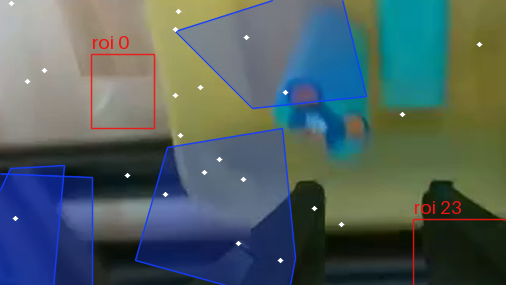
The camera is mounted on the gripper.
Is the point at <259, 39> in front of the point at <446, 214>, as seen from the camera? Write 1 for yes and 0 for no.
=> 0
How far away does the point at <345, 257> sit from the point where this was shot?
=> 8.5 inches
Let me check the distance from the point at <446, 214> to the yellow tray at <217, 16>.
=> 4.9 inches
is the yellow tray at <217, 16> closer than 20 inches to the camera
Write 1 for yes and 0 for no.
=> 1
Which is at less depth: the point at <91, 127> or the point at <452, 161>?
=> the point at <452, 161>
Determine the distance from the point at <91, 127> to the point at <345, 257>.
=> 5.0 inches
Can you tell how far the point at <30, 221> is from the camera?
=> 7.6 inches
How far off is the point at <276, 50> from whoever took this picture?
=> 8.0 inches
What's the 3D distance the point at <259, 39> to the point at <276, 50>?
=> 0.3 inches
